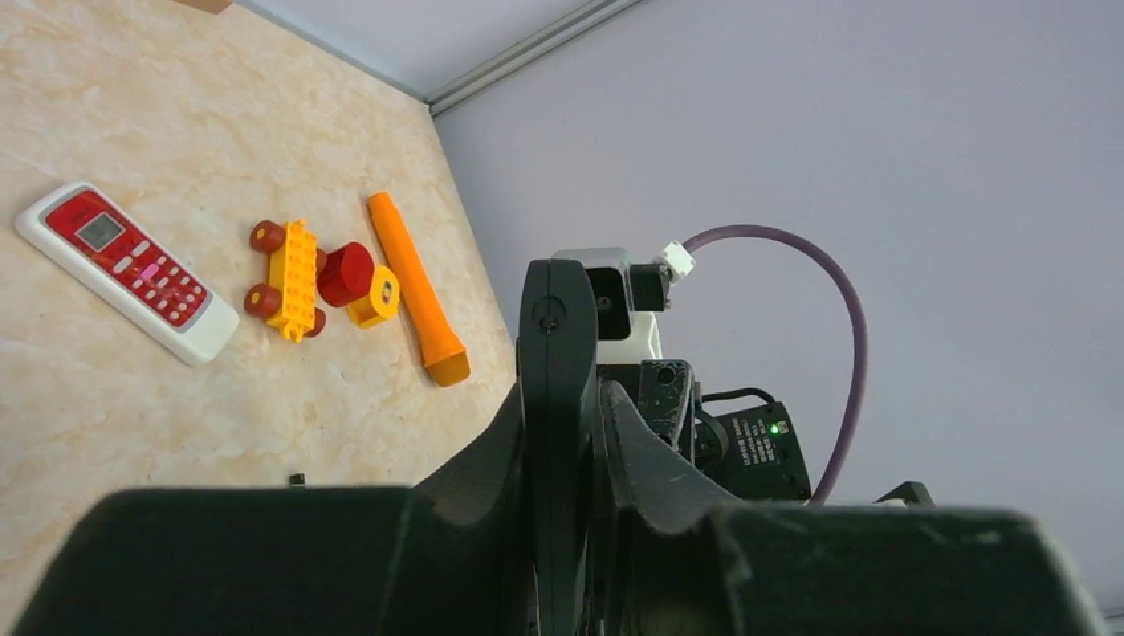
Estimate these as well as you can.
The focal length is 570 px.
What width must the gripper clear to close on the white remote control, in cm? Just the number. 5
